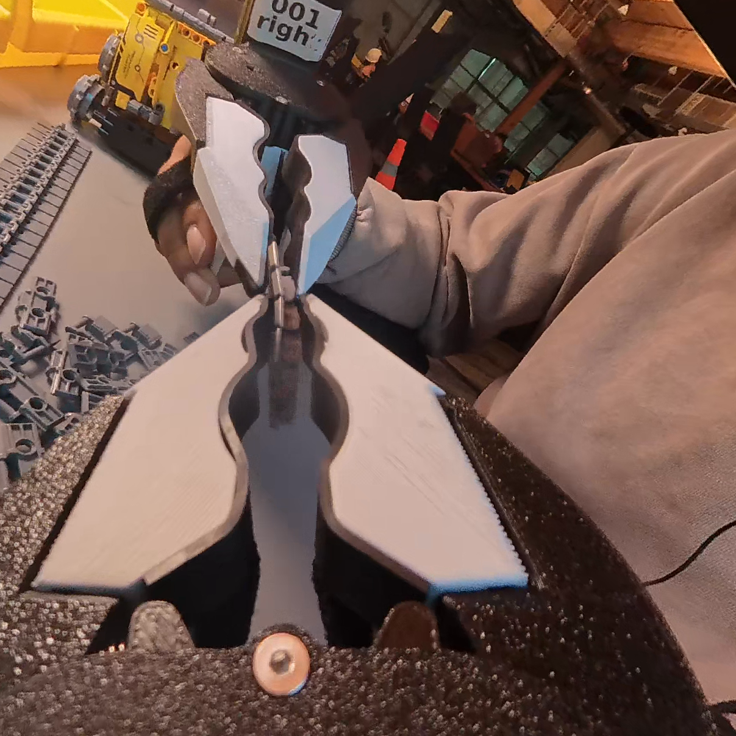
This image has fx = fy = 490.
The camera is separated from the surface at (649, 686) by 61 millimeters.
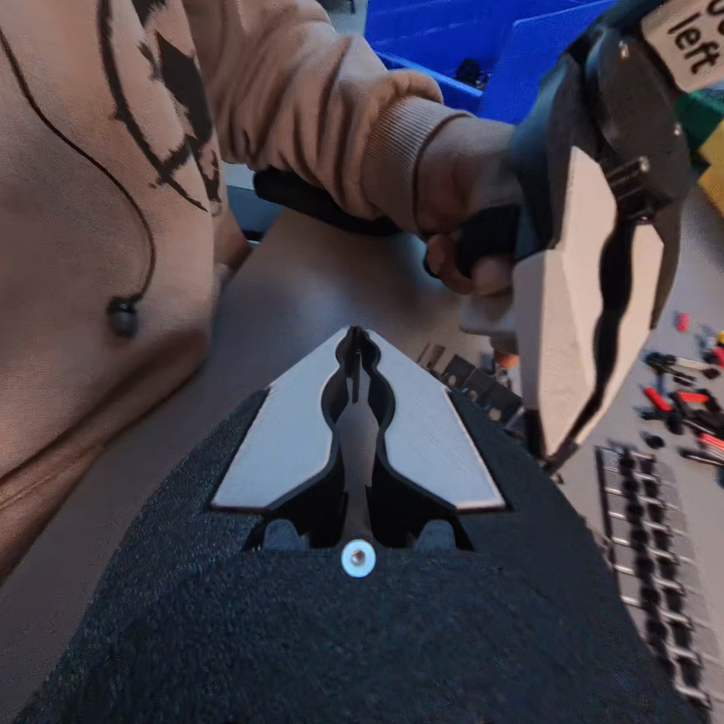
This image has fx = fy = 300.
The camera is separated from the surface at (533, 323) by 97 millimeters.
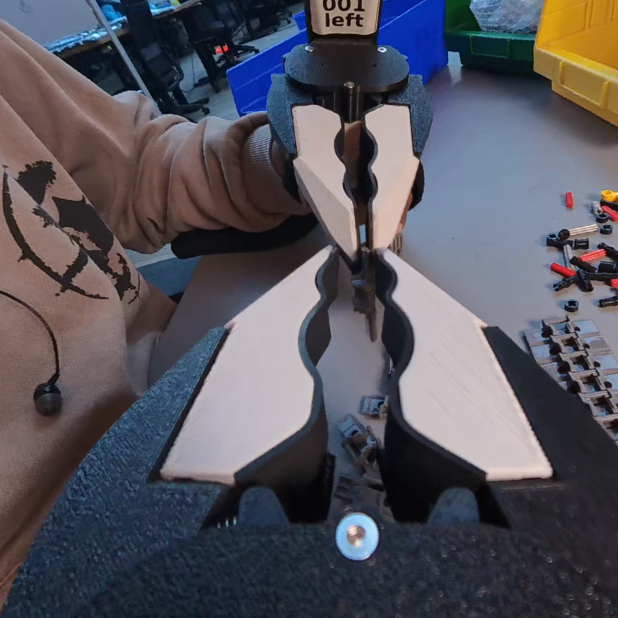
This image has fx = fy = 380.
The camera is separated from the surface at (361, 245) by 168 millimeters.
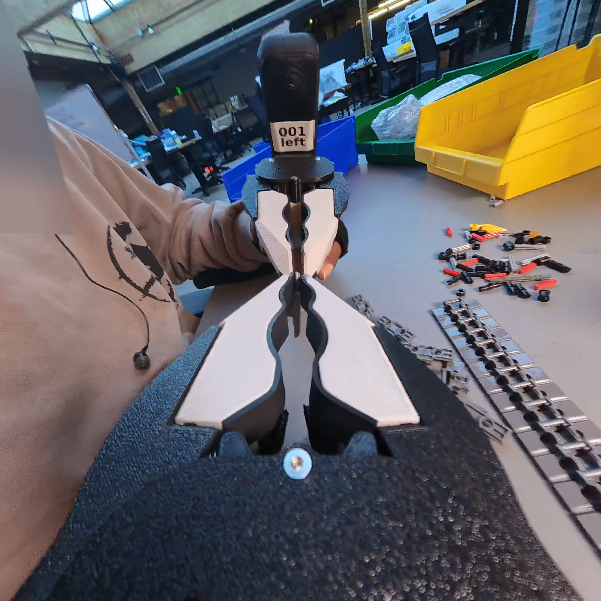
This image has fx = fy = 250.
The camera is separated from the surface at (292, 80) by 188 millimeters.
